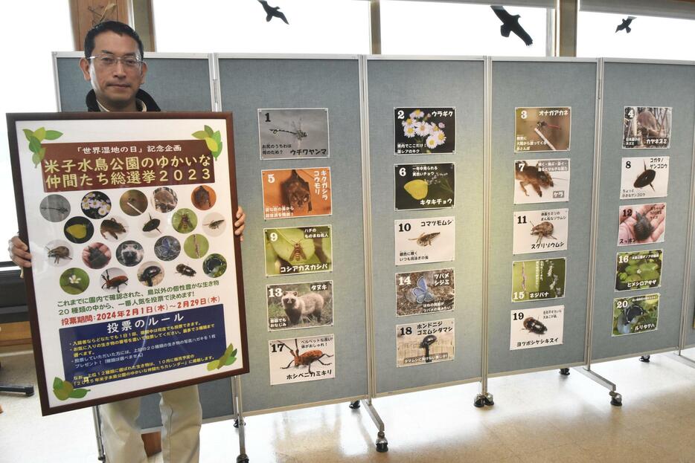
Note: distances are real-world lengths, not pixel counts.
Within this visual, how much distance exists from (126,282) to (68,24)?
8.08 ft

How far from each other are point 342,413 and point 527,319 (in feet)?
4.27

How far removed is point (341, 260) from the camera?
7.86 ft

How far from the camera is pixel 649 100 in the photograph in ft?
9.00

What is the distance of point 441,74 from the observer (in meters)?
2.39

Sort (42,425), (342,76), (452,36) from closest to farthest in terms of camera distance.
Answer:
(342,76), (42,425), (452,36)

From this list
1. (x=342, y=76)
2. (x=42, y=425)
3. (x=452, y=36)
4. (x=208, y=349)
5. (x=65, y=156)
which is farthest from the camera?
(x=452, y=36)

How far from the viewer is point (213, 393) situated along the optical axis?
7.66 ft

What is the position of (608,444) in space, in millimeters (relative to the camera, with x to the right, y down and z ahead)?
(1400, 1146, 2355)

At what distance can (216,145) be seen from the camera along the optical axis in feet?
5.78

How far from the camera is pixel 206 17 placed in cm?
303

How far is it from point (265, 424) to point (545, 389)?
1866 mm

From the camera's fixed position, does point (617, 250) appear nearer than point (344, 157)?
No

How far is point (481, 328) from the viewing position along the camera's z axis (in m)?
2.66

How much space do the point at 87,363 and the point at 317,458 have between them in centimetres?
129

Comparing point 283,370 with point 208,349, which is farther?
point 283,370

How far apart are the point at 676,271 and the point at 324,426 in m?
2.54

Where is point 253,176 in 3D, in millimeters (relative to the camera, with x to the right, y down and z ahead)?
(-476, -279, 2221)

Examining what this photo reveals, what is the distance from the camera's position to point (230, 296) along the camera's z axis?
1.85m

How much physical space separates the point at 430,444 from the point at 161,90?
2.31 metres

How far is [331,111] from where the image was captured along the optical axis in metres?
2.27

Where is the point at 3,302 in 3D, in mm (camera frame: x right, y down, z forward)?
(-2707, 556, 3453)
